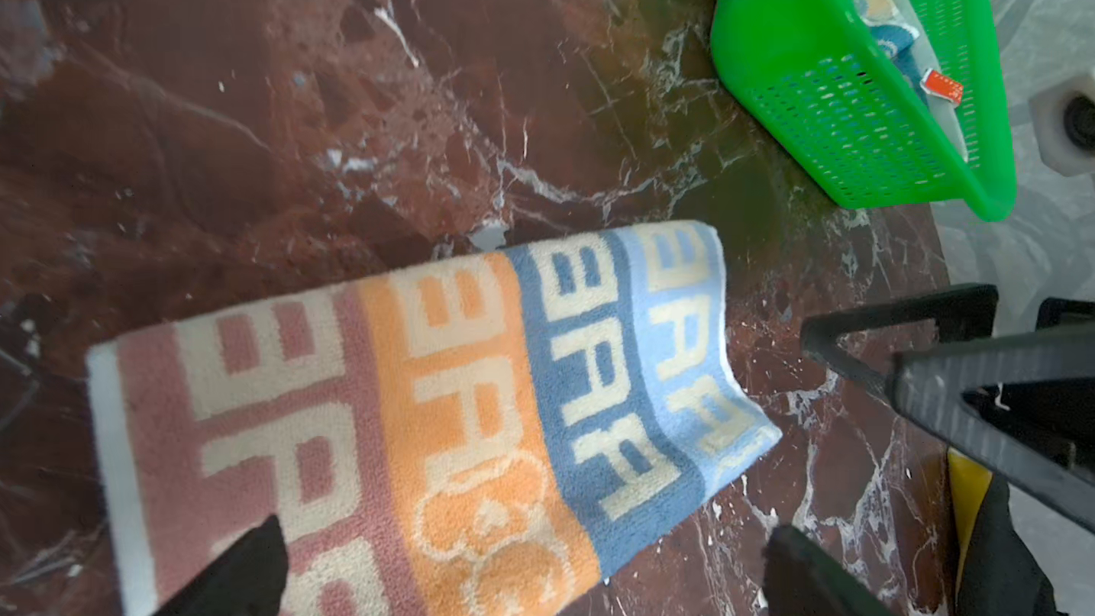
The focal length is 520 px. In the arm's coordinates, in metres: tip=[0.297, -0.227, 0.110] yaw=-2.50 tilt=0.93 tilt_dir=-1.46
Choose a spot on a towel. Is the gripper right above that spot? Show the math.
Towel: at (475, 419)
Going straight down, the gripper lands at: (359, 508)
Error right in the image ≈ 0.039 m
Error up in the image ≈ 0.026 m
Image right, in the arm's axes = (cos(yaw), sin(yaw)) = (cos(-2.50), sin(-2.50)) = (-0.801, -0.598)
Image up, in the arm's axes = (-sin(yaw), cos(yaw)) = (0.598, -0.801)
Move = error right × image right + error up × image up = 0.039 × (-0.801, -0.598) + 0.026 × (0.598, -0.801) = (-0.016, -0.044) m
Goal = tip + move = (0.297, -0.227) + (-0.016, -0.044) = (0.281, -0.271) m
Length of the move = √((-0.016)² + (-0.044)²) = 0.047 m
Lined up (within 0.02 m)? 0.047 ≥ 0.02, so no
